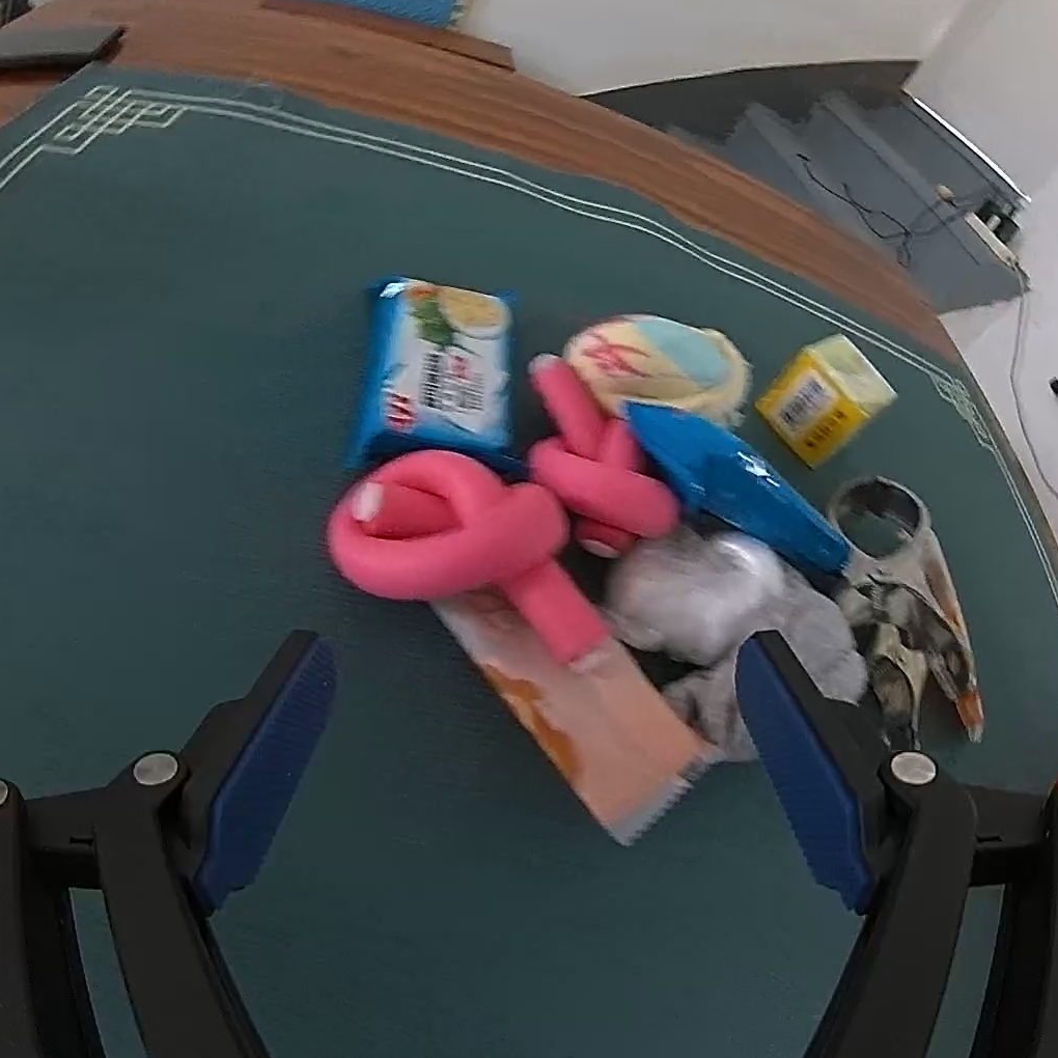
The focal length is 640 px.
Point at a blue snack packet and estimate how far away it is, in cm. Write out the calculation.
Location: (441, 343)
Opposite edges: (365, 372), (509, 375)
Size in the image = √((509 − 365)² + (375 − 372)²) = 144 px
Physical size ≈ 4.8 cm
Depth = focal length × physical size ÷ size in the image = 640 × 4.8 ÷ 144 = 21.3 cm
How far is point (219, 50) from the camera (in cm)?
33.6
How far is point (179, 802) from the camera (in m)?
0.06
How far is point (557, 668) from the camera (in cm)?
15.6
